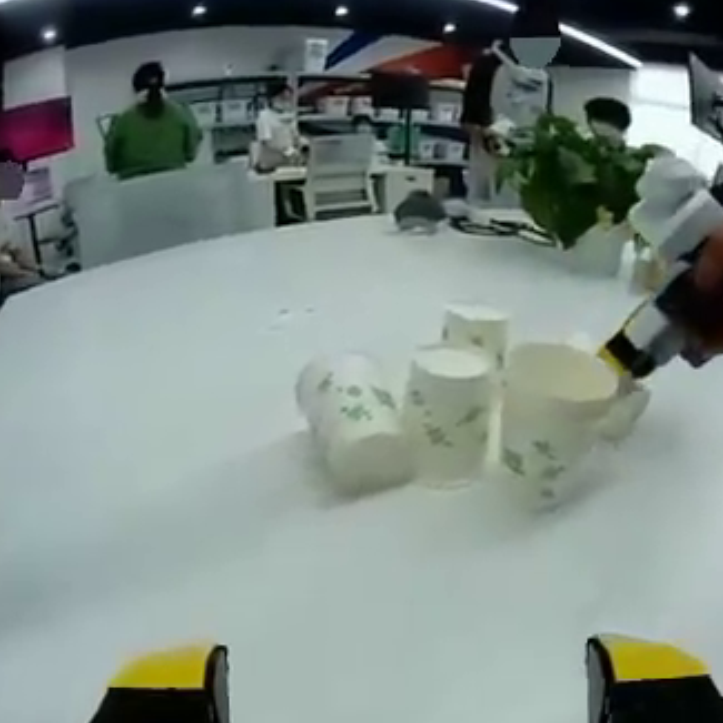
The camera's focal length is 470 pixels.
Between the white table at (125, 497) and the held cup at (555, 421), the more distant from the lens is the white table.
The distance between the lens and the tipped cup at (354, 426) is 30.2 cm.
A grasp on the tipped cup at (354, 426) requires a jaw opening of about 6.3 cm.
The straight-line distance between the potted plant at (577, 172) and the white table at (125, 497) is 80.1 cm.
Between the potted plant at (577, 172) and the inverted cup at (450, 414), the lens is nearest to the inverted cup.
At full length, the tipped cup at (354, 426) measures close to 9.9 cm.
